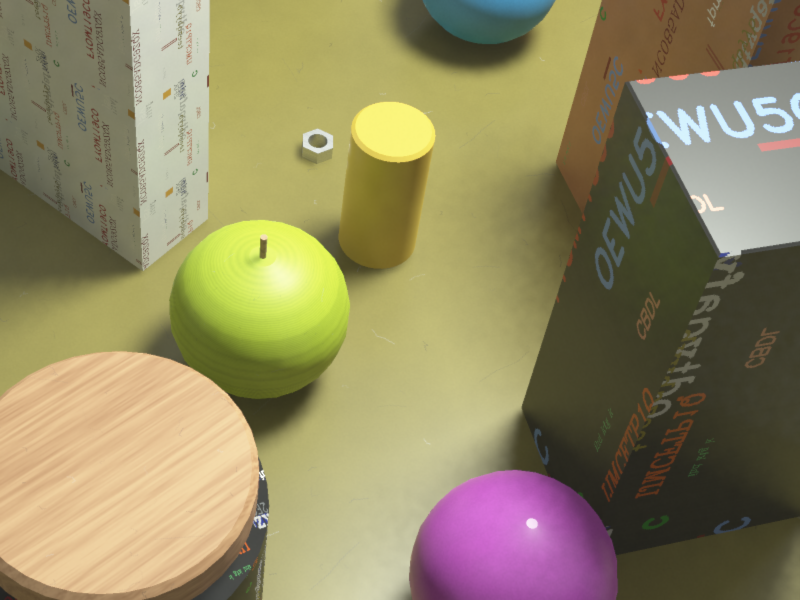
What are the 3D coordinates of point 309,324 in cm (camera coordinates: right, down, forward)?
(-3.1, 0.8, 48.7)

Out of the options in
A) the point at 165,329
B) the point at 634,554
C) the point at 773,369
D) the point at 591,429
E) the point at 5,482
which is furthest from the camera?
the point at 165,329

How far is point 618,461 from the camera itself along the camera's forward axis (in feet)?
1.475

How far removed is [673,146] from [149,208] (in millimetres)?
222

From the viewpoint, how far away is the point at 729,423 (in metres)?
0.442

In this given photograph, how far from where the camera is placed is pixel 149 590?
353 millimetres

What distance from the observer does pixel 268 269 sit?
1.592 feet

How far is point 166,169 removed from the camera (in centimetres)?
52.5

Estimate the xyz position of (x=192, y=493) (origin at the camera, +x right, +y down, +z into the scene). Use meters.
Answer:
(-0.055, 0.051, 0.371)

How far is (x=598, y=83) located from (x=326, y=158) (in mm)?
120

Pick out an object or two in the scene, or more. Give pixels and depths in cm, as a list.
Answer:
- cylinder (385, 184): 52.8 cm

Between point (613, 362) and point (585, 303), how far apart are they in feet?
0.081

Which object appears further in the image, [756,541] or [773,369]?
[756,541]

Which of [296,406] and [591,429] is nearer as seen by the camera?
[591,429]

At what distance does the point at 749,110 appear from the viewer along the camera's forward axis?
400 millimetres

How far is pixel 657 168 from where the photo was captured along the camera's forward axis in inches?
15.41

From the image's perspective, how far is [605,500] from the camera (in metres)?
0.465

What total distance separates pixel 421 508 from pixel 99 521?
16.5 centimetres
